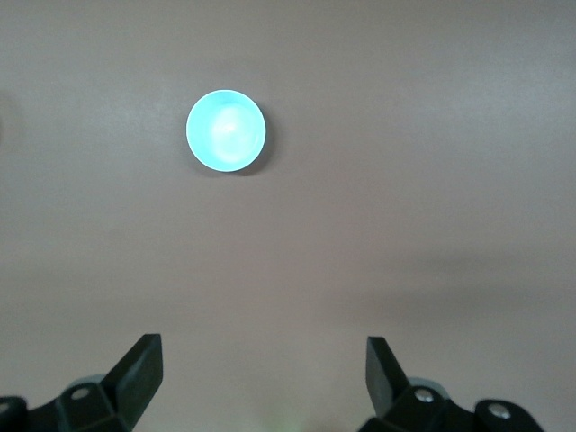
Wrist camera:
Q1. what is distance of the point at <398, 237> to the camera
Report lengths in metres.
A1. 0.570 metres.

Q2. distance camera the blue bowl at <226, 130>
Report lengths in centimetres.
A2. 55.4 centimetres.

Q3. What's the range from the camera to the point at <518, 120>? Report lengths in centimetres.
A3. 53.8 centimetres.

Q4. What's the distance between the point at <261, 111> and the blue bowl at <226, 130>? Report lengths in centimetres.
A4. 6.4 centimetres.

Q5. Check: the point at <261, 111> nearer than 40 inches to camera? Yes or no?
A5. Yes.

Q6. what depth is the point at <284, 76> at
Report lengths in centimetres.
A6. 54.3 centimetres.

